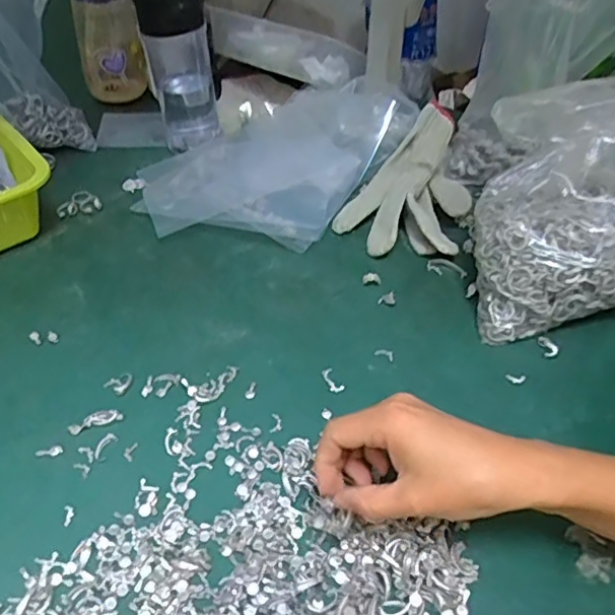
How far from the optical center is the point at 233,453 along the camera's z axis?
413mm

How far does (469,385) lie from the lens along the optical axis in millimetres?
468

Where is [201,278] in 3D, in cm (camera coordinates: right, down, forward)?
(-9.7, -2.7, 54.6)

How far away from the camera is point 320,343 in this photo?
1.589 ft

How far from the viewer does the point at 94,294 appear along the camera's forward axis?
52.5 centimetres

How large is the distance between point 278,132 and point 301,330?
29.5 centimetres

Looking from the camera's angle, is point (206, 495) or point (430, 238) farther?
point (430, 238)

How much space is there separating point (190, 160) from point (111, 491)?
15.45 inches

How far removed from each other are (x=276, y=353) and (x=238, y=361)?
0.031 meters

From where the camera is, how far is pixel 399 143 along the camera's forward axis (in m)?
0.647

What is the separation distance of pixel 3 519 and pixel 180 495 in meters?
0.111

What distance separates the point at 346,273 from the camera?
54.7 cm

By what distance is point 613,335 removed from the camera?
47.8 cm

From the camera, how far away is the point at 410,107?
660 millimetres

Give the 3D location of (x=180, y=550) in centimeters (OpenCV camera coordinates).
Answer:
(-7.8, 14.8, 36.2)

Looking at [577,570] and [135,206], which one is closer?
[577,570]

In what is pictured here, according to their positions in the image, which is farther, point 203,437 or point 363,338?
point 363,338

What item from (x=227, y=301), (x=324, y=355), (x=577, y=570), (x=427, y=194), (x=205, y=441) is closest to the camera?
(x=577, y=570)

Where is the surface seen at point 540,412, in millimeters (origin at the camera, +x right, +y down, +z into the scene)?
(173, 78, 441)

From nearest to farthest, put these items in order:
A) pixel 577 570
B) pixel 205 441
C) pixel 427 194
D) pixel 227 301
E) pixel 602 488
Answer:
pixel 602 488 → pixel 577 570 → pixel 205 441 → pixel 227 301 → pixel 427 194

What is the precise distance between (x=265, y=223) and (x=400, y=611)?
1.217 feet

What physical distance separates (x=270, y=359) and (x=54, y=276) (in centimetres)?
22.8

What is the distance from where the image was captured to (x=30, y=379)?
456 millimetres
